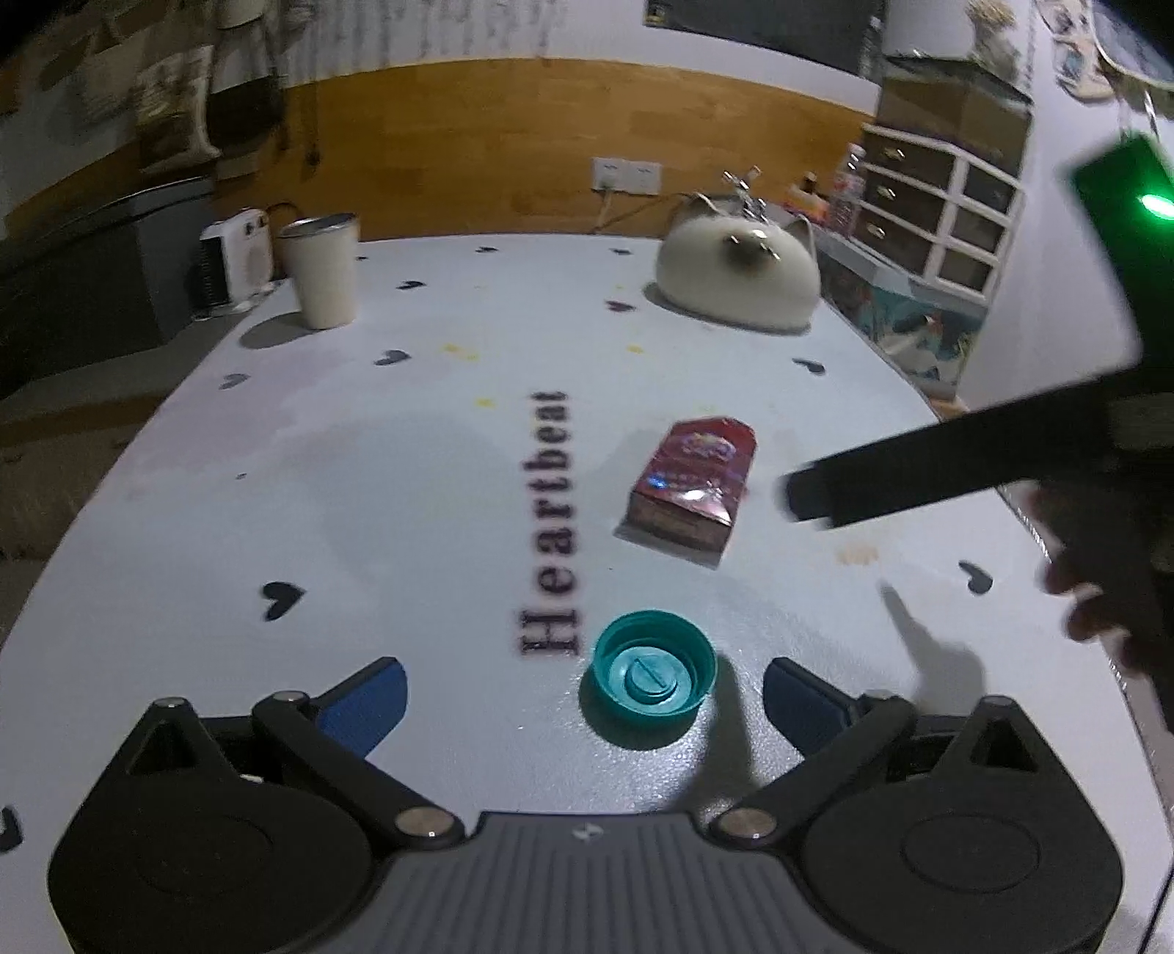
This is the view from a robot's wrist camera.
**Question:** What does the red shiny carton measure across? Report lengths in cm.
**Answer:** 5 cm

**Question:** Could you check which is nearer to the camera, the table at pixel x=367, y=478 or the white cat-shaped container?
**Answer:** the table

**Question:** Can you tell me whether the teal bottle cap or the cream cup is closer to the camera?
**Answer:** the teal bottle cap

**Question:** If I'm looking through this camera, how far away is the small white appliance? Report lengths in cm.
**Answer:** 98 cm

